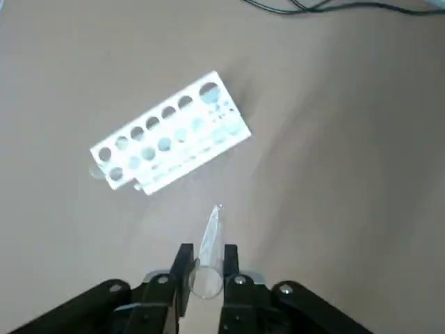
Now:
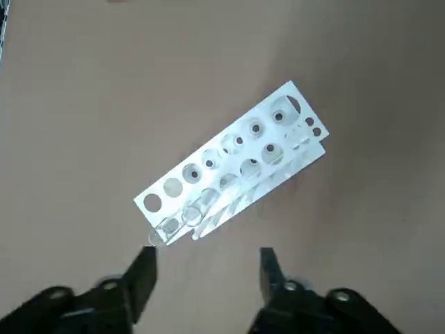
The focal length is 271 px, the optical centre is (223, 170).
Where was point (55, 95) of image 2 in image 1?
[39, 63]
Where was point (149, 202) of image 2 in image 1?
[102, 153]
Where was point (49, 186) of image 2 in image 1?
[24, 139]
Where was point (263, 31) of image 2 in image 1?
[212, 33]
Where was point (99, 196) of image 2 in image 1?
[67, 153]
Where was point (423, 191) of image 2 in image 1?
[323, 174]
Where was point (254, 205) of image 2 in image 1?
[192, 172]
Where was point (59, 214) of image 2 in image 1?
[31, 165]
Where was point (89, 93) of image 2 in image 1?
[68, 65]
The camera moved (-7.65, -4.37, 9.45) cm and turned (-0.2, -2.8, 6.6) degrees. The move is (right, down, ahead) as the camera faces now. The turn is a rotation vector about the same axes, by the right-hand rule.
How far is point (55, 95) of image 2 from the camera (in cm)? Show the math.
Same point in image 1: (39, 63)
Lens distortion: small
Without the rotation = (39, 63) rotated by (0.2, 2.8, -6.6) degrees = (47, 86)
Disparity in y = 86 − 95 = -9 px, too small to triangulate
Depth by eye ≈ 41.9 cm
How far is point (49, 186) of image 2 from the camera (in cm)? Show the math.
Same point in image 1: (24, 139)
Lens distortion: small
Without the rotation = (24, 139) rotated by (0.2, 2.8, -6.6) degrees = (41, 161)
Disparity in y = 161 − 186 = -25 px
Pixels from centre = 161 − 170 = -9 px
Depth = (focal length × move down − pixels from centre × move ahead) / disparity = (271 × (-4.37) − (-9) × 9.45) / (-25) = (-1184.27 − (-85.05)) / (-25) = -1099.22 / (-25) = 44.0 cm
